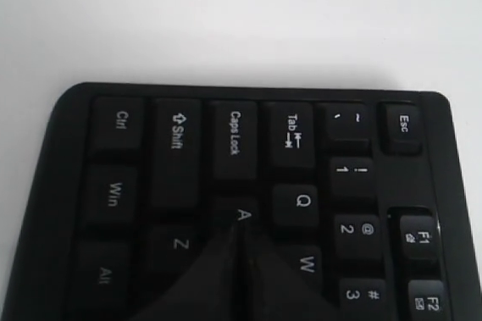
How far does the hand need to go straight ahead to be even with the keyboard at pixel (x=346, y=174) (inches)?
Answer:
0.9 in.
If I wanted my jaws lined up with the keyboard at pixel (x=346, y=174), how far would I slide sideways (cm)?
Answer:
Right: 3.5 cm.
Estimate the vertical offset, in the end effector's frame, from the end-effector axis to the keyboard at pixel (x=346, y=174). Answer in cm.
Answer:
Up: 2.2 cm.
